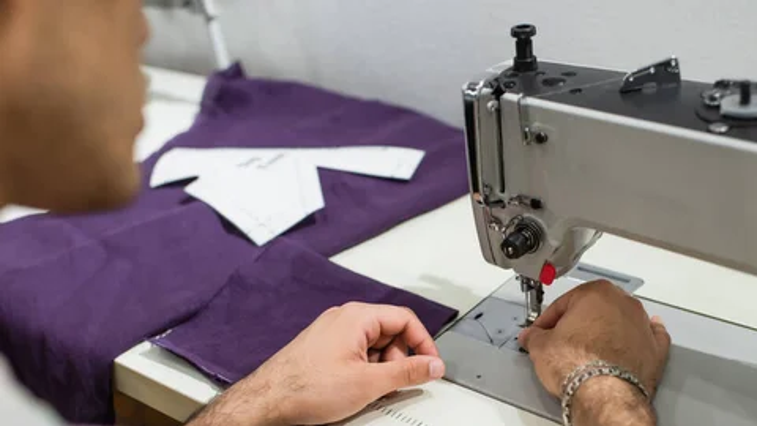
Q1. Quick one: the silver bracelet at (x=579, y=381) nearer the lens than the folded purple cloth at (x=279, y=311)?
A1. Yes.

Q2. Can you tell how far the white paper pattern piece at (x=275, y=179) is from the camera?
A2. 1.266 m.

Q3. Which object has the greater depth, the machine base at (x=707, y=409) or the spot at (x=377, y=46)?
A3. The spot at (x=377, y=46).

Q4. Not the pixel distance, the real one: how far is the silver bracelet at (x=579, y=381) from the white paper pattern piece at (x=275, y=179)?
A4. 0.491 m.

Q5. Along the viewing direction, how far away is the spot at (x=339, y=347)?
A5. 0.928 m.

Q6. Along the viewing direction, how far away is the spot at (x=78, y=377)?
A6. 1.044 m.

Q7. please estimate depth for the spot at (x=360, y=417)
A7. 0.926 m.

